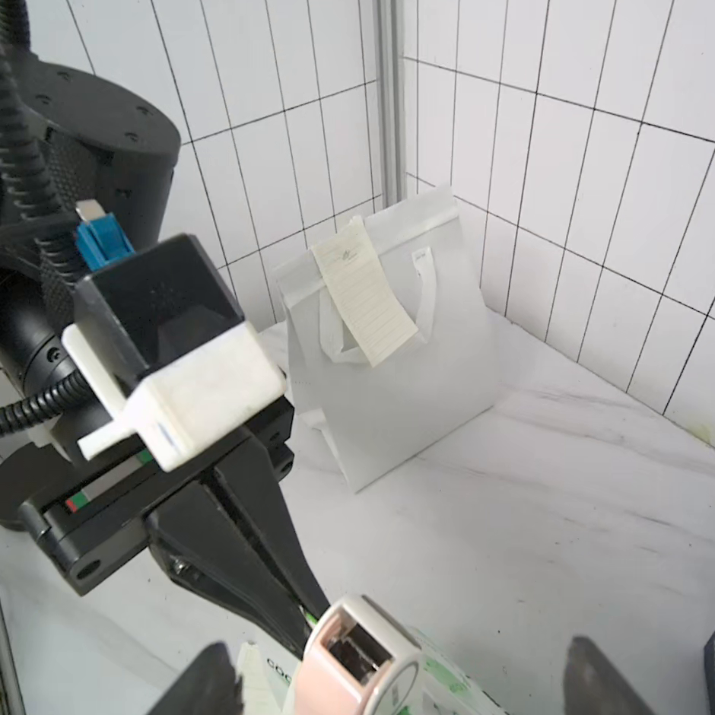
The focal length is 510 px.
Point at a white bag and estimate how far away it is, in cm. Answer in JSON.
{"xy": [386, 364], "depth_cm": 55.7}
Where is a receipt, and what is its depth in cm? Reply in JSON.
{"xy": [366, 297], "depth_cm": 53.3}
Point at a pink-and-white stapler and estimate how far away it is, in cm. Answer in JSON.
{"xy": [348, 682], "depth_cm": 14.1}
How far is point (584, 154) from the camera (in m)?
0.596
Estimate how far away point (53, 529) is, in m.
0.163
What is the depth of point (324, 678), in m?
0.146
